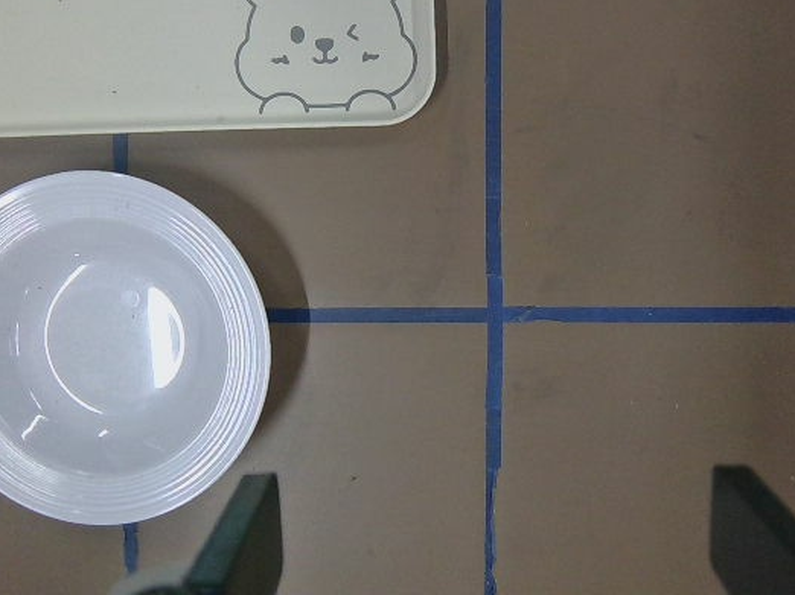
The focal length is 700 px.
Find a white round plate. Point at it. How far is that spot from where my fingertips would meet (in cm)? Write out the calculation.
Where the fingertips would meet: at (492, 489), depth ≈ 16.0 cm
White round plate: at (108, 332), depth ≈ 46.2 cm
Forward = object depth - fingertip depth = 46.2 - 16.0 = 30.2 cm
Right of the fingertips ≈ -23.1 cm
Down from the fingertips ≈ 1.1 cm
Straight-line distance = √(forward² + right² + down²) = √(30.2² + (-23.1)² + 1.1²) = 38.0 cm
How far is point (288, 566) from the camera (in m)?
0.473
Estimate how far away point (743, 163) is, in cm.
44.7
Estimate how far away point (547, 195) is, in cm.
45.2
